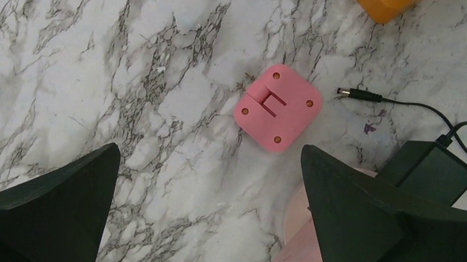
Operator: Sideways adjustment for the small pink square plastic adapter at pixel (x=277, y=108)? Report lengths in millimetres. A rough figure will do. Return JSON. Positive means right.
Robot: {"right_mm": 52}
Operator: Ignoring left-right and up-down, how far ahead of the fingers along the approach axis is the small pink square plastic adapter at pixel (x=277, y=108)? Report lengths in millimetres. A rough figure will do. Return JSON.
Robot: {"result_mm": 87}
